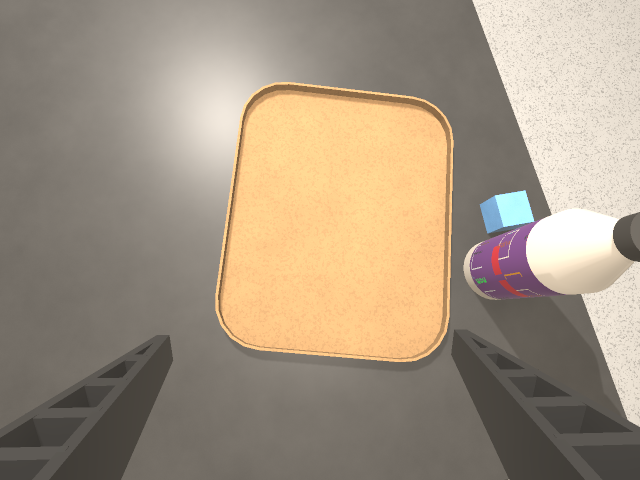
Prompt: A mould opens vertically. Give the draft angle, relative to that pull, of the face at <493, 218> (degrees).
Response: 0

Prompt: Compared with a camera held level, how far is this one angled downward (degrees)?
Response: 79

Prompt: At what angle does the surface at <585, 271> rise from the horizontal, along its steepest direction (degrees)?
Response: 64

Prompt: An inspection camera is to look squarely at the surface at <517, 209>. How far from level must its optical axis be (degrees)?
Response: 90

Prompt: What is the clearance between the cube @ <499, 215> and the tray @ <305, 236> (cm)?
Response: 3.8

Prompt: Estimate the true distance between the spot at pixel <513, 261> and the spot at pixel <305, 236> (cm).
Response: 19.9

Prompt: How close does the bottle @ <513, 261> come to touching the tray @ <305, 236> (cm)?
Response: 2.0

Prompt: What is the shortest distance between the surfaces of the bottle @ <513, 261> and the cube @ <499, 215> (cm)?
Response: 0.8

